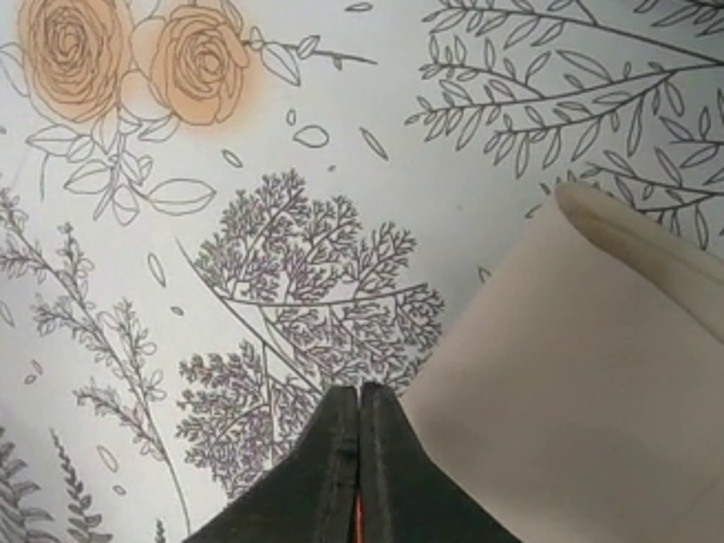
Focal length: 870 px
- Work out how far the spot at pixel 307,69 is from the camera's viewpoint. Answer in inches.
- approximately 7.1 inches
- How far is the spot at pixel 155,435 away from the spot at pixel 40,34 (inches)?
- approximately 4.2 inches
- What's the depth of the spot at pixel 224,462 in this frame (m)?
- approximately 0.214 metres
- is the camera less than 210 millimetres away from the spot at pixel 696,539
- yep
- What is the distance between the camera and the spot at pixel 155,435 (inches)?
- approximately 8.8 inches
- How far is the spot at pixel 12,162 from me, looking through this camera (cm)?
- approximately 23.4 centimetres
